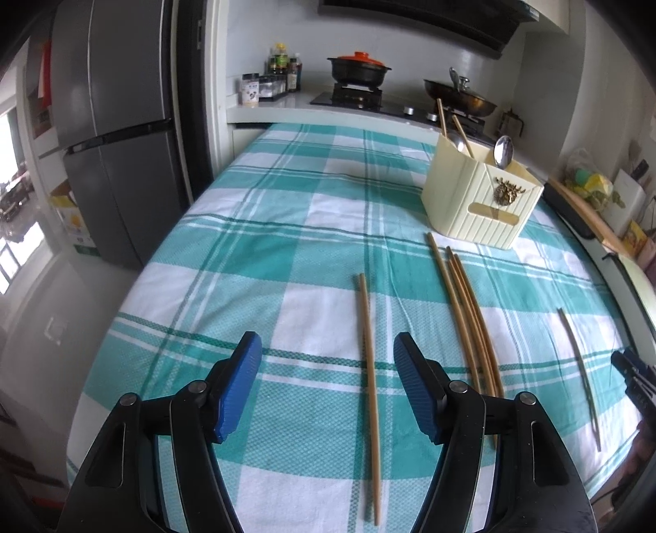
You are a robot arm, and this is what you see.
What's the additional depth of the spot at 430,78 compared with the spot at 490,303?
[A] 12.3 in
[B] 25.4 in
[B] 25.4 in
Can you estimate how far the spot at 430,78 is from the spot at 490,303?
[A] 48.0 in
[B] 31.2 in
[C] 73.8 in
[A] 48.0 in
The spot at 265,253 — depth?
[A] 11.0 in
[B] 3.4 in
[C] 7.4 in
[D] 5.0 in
[A] 11.0 in
